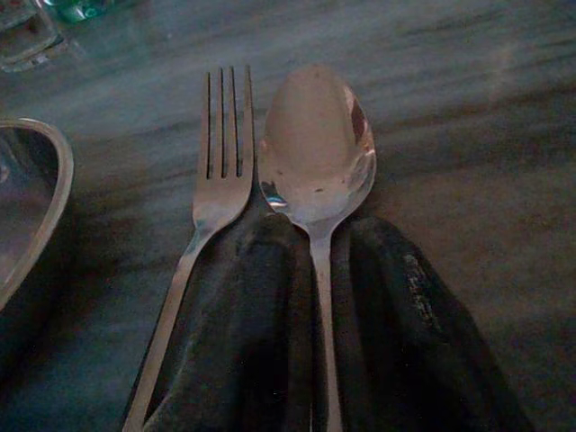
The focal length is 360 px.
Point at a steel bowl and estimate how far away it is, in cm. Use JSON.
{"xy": [37, 162], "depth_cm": 12.7}
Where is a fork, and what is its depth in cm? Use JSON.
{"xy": [222, 188], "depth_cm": 12.0}
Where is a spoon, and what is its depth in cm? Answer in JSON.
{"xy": [317, 153], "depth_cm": 12.5}
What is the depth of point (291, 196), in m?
0.12
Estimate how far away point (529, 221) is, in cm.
9.4
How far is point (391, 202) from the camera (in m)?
0.10
